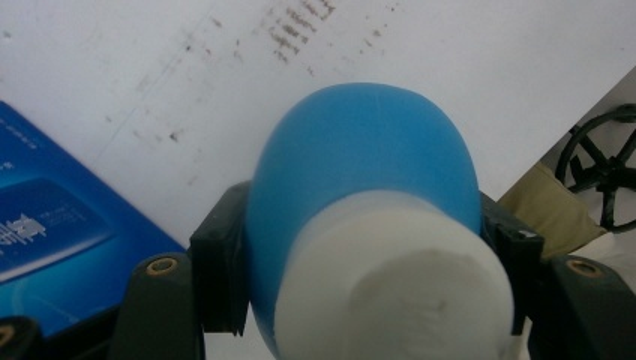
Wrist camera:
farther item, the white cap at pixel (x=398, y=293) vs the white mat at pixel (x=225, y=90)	the white mat
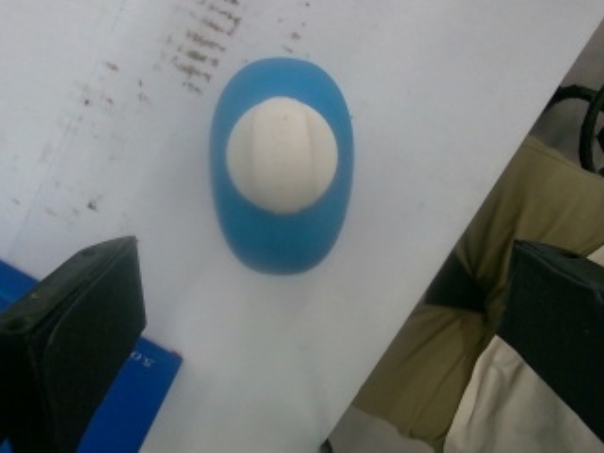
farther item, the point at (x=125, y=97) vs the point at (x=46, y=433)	the point at (x=125, y=97)
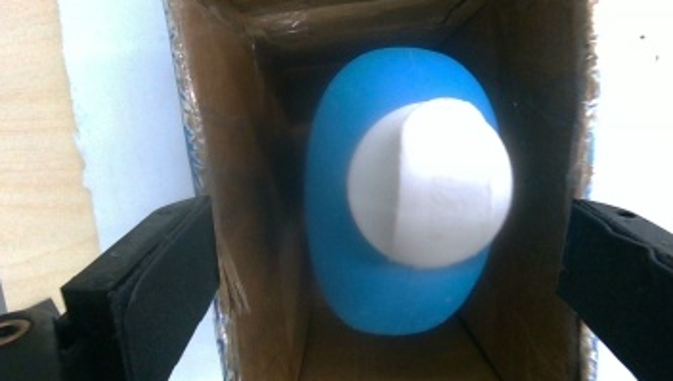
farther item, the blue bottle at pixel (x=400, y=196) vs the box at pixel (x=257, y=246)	the box
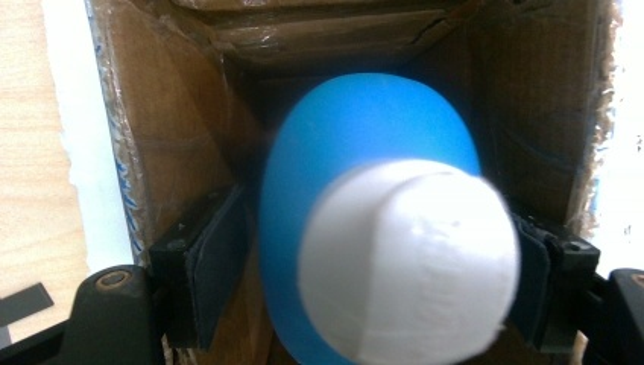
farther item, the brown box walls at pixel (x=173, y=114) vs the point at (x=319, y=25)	the point at (x=319, y=25)
